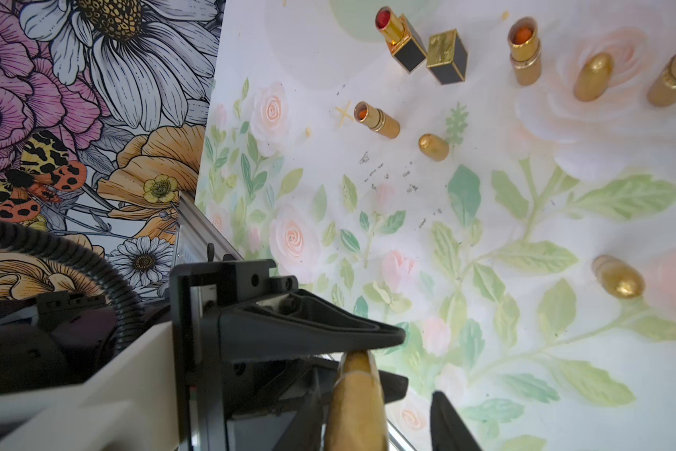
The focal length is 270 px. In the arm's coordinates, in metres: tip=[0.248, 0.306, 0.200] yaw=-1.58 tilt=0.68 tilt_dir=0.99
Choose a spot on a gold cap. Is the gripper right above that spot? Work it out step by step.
Gold cap: at (593, 80)
Going straight down, the gripper lands at: (376, 403)
Gap right in the image: about 0.062 m
Gap up in the image: about 0.147 m
Image right, in the arm's axes = (cos(yaw), sin(yaw)) = (cos(-1.58), sin(-1.58)) = (-0.009, -1.000)
Image up, in the arm's axes = (-sin(yaw), cos(yaw)) = (1.000, -0.009)
Move = gap right * image right + gap up * image up = 0.062 * (-0.009, -1.000) + 0.147 * (1.000, -0.009) = (0.146, -0.063) m
New position = tip + move = (0.248, 0.306) + (0.146, -0.063) = (0.394, 0.243) m
Distance to move = sqrt(0.146^2 + (-0.063)^2) = 0.159 m
Lined up (within 0.02 m)? 0.159 >= 0.02, so no
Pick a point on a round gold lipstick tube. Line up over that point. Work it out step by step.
Round gold lipstick tube: at (378, 122)
Going straight down, the gripper lands at: (376, 403)
Gap right in the image: about -0.100 m
Gap up in the image: about 0.145 m
Image right, in the arm's axes = (cos(yaw), sin(yaw)) = (cos(-1.58), sin(-1.58)) = (-0.009, -1.000)
Image up, in the arm's axes = (-sin(yaw), cos(yaw)) = (1.000, -0.009)
Move = gap right * image right + gap up * image up = -0.100 * (-0.009, -1.000) + 0.145 * (1.000, -0.009) = (0.146, 0.099) m
New position = tip + move = (0.248, 0.306) + (0.146, 0.099) = (0.394, 0.405) m
Distance to move = sqrt(0.146^2 + 0.099^2) = 0.176 m
Already lined up (within 0.02 m)? 0.176 >= 0.02, so no
